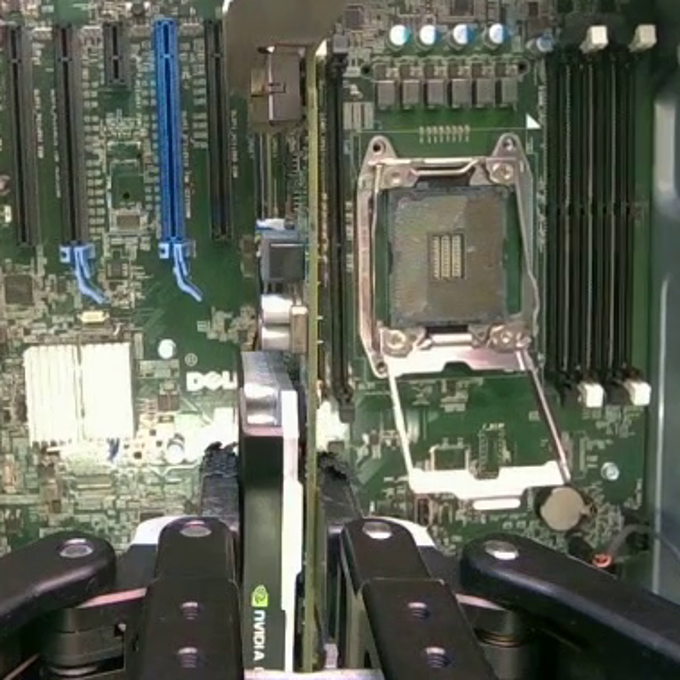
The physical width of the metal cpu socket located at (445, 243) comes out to 5 centimetres.
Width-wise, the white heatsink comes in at 5 centimetres.
